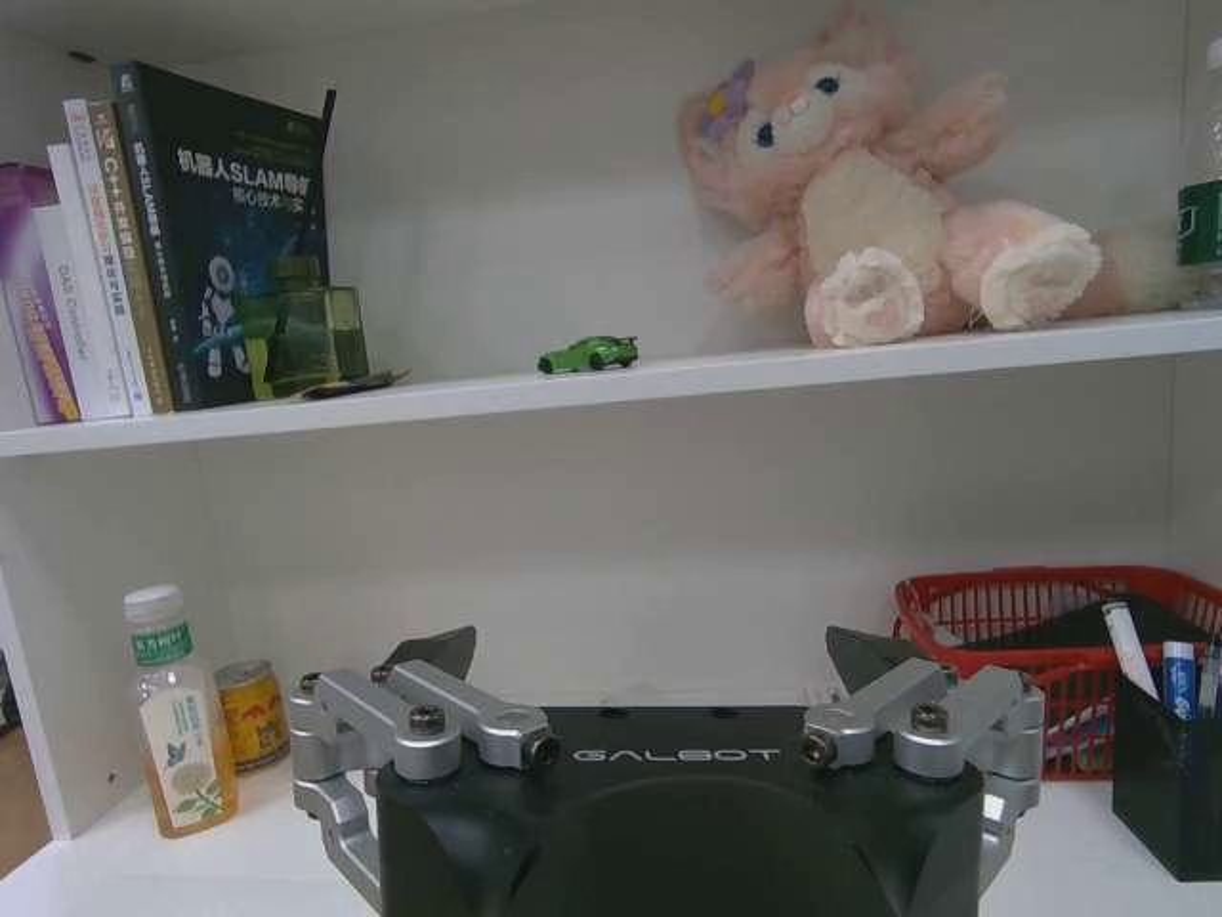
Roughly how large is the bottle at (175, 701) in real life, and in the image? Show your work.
True size ≈ 20.7 cm
Endpoints: (153, 586), (201, 830)
Size in the image = √((201 - 153)² + (830 - 586)²) = 249 px
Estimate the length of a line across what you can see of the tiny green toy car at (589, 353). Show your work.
True size ≈ 7.7 cm
Endpoints: (540, 358), (637, 349)
Size in the image = √((637 - 540)² + (358 - 349)²) = 97 px
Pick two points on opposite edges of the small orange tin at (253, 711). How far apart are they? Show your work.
True size ≈ 9.9 cm
Endpoints: (242, 661), (266, 764)
Size in the image = √((266 - 242)² + (764 - 661)²) = 106 px
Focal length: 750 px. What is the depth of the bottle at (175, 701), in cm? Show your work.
Distance = focal length · true size / size in the image = 750 · 20.7 / 249 = 62.3 cm
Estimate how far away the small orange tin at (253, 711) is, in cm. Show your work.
Distance = focal length · true size / size in the image = 750 · 9.9 / 106 = 70.0 cm
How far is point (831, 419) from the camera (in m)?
0.698
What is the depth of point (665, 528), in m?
0.742
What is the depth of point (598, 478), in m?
0.743
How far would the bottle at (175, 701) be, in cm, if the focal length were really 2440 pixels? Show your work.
Distance = focal length · true size / size in the image = 2440 · 20.7 / 249 = 202.8 cm
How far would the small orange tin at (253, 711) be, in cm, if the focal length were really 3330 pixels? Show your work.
Distance = focal length · true size / size in the image = 3330 · 9.9 / 106 = 311.0 cm
